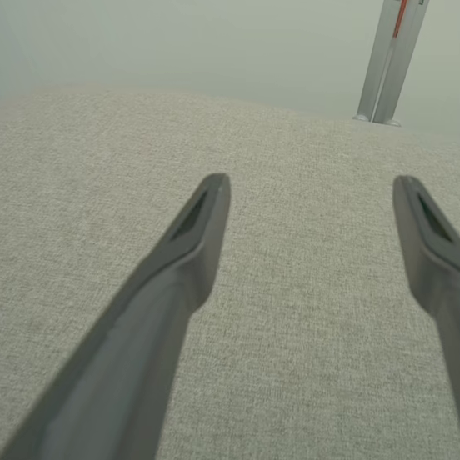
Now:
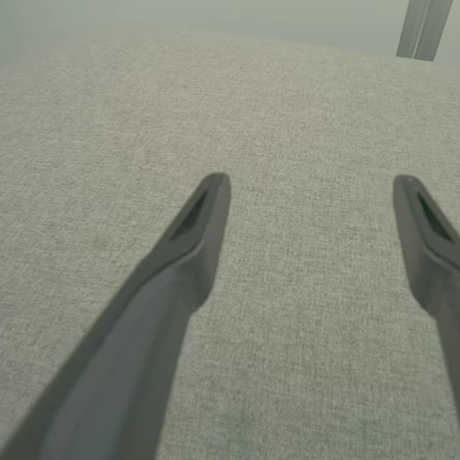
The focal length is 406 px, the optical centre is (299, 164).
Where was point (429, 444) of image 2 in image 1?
out of view
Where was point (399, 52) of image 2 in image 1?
[360, 111]
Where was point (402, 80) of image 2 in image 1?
[353, 147]
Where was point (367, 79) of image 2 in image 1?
[321, 146]
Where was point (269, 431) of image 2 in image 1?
out of view
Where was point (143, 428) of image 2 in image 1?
on the gripper
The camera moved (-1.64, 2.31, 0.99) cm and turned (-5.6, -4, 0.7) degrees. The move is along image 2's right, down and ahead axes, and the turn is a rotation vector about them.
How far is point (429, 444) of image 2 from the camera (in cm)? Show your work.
In image 1: out of view, so can't triangulate
Estimated depth ≈ 15.8 cm
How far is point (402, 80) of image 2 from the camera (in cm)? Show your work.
In image 1: (353, 147)
Lens distortion: small
With the camera's turn undone = (353, 147) rotated by (5.6, 4, -0.7) degrees = (382, 106)
Parallax in y = 106 − 80 = 26 px
Pixels from centre = 106 − 164 = -58 px
Depth = (focal length × move down − pixels from centre × move ahead) / parallax = (406 × 2.31 − (-58) × 0.99) / 26 = (937.86 − (-57.42)) / 26 = 995.28 / 26 = 38.3 cm
